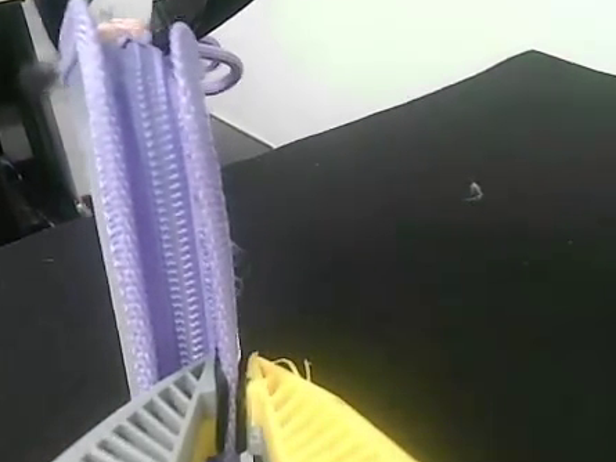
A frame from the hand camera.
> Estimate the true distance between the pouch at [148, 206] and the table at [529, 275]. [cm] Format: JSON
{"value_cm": 28.9}
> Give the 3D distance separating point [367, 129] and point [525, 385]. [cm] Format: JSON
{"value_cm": 27.9}
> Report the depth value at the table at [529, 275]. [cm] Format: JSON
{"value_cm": 38.0}
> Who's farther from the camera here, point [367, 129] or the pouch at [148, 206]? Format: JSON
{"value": "point [367, 129]"}
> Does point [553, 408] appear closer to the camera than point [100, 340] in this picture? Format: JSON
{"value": true}
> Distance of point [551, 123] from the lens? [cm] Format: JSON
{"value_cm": 52.5}
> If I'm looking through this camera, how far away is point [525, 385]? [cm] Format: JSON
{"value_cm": 31.7}
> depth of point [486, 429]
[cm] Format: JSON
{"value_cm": 29.8}
